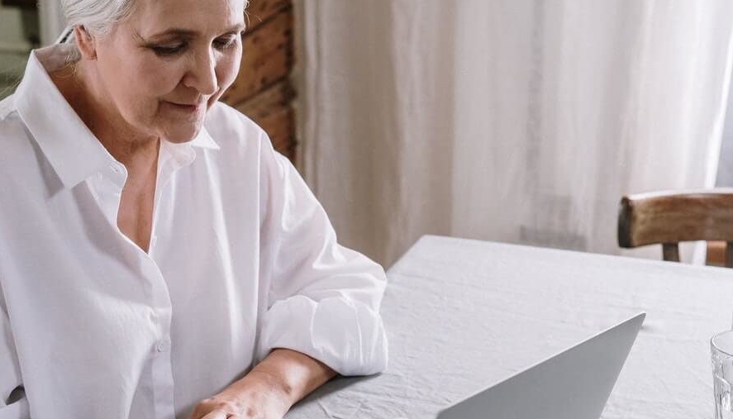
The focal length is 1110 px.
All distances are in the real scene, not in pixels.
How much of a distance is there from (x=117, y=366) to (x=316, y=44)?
180 cm

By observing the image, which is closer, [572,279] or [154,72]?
[154,72]

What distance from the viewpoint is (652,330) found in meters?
1.51

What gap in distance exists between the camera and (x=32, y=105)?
1250mm

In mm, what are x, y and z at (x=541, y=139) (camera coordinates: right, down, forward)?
(431, -173, 2732)

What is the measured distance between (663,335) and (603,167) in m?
1.21

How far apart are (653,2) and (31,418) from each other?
71.4 inches

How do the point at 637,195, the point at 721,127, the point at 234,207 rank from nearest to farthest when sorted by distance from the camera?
1. the point at 234,207
2. the point at 637,195
3. the point at 721,127

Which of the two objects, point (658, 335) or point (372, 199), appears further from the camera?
point (372, 199)

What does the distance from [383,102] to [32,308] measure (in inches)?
70.8

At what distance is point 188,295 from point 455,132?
152 cm

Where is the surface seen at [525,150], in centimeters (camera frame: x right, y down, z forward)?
(39, -15, 276)

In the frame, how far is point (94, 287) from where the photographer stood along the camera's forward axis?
124 cm

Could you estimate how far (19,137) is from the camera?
4.02 feet

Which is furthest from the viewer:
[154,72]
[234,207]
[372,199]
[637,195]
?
[372,199]

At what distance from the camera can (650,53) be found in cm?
256

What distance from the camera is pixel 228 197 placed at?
1.45 meters

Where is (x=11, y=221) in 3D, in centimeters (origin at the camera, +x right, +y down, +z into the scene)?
(-38, 1, 119)

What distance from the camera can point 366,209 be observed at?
3.02 metres

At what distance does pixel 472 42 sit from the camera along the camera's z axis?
8.94ft

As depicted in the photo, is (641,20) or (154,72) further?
(641,20)

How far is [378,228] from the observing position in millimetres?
2996

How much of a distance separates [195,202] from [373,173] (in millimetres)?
1591
